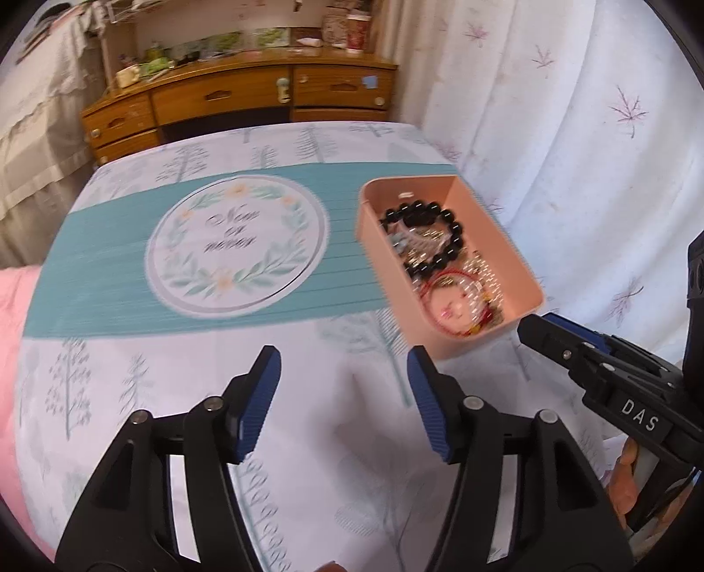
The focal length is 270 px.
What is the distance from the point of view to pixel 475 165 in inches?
19.22

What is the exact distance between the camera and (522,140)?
0.367 meters

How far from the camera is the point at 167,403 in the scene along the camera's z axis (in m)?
0.159

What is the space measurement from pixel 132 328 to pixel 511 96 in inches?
25.43

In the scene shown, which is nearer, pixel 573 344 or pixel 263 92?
pixel 573 344

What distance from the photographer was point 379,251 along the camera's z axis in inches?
8.90

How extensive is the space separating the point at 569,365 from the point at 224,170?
1.377 feet

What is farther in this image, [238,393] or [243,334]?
[243,334]

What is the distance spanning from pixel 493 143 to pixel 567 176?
0.675 ft

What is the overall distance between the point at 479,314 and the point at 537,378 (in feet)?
0.302

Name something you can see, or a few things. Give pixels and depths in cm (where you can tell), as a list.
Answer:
- red cord bracelet (453, 303)
- patterned tablecloth (185, 396): 16.6 cm
- round leafy wreath emblem (237, 251): 25.1 cm
- black bead bracelet (435, 237)
- wooden dresser (237, 101): 70.9 cm

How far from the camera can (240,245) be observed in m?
0.255

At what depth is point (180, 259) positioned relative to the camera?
239mm

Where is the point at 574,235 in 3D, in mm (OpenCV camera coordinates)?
(342, -62, 291)

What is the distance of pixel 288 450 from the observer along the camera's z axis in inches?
6.11

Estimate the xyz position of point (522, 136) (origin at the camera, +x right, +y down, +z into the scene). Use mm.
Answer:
(321, -255, 363)

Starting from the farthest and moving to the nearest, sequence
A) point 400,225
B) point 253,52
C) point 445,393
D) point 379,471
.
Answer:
point 253,52 > point 400,225 > point 379,471 > point 445,393

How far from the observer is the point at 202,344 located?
19.2 cm
